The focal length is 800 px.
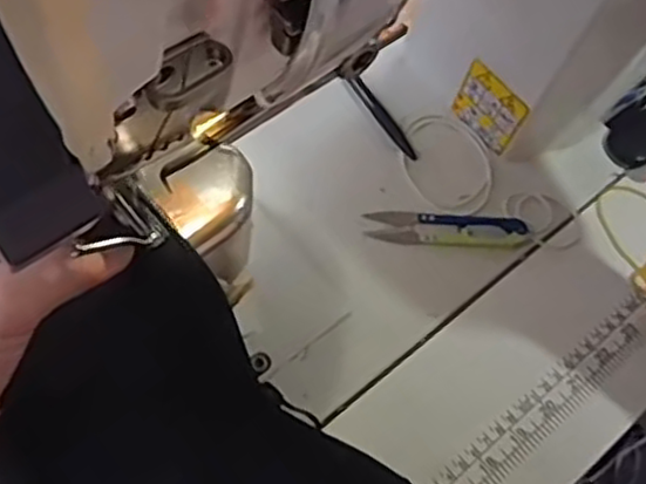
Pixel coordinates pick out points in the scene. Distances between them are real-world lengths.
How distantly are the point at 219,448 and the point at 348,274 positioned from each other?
21.4cm

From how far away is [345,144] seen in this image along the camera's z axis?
1.745 feet

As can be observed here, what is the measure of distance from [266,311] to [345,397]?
2.67 inches

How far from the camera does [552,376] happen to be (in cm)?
47.6

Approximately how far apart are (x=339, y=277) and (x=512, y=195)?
13.3 cm

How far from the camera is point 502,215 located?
0.521 meters

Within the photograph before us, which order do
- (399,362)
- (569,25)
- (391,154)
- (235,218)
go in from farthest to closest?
(391,154) → (399,362) → (569,25) → (235,218)

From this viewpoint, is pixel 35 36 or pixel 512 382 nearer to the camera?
pixel 35 36

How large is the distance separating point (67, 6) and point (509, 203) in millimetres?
432

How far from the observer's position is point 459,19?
50.6 centimetres

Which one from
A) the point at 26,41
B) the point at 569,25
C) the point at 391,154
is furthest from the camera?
the point at 391,154

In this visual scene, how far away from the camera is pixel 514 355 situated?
48.4cm

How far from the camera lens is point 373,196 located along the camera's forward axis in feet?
1.705

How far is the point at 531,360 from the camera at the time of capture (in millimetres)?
483

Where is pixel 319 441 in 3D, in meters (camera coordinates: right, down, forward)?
(-0.002, 0.084, 0.342)

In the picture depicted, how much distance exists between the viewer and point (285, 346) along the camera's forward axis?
0.470 meters

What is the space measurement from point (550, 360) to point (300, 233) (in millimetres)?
169

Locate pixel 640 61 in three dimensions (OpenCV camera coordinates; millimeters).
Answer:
(204, -116, 510)

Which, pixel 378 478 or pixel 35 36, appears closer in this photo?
pixel 35 36

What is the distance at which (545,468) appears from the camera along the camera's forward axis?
1.479 ft

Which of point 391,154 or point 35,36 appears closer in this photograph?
point 35,36

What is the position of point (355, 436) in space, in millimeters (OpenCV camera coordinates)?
(18, 109, 454)

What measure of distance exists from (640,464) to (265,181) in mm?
902
